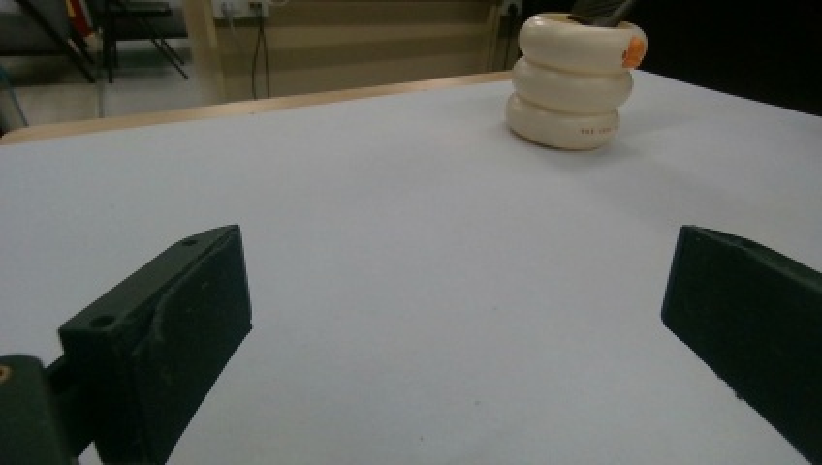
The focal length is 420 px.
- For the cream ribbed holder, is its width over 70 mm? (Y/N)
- Y
